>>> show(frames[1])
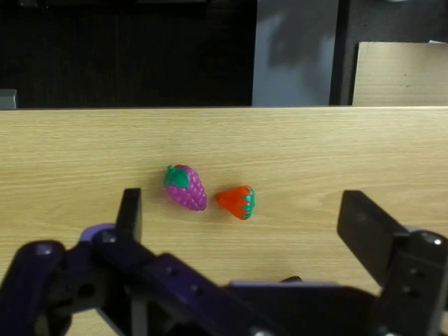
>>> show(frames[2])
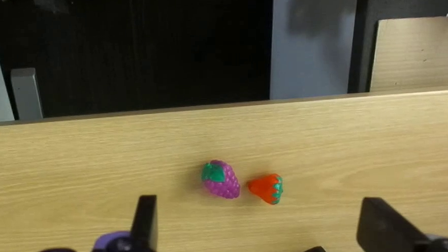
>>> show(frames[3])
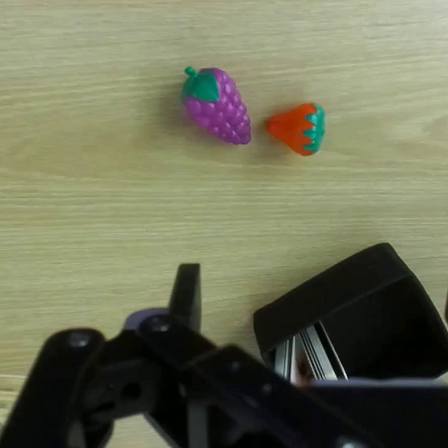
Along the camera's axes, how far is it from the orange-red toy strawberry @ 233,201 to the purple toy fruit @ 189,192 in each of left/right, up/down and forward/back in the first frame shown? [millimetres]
left 59, up 14 and back 21
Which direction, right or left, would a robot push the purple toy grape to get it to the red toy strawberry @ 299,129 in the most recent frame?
right
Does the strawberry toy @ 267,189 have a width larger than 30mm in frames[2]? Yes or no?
Yes
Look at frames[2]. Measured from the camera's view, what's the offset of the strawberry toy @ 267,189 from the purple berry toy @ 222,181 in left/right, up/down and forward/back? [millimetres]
right 69, down 12 and forward 26
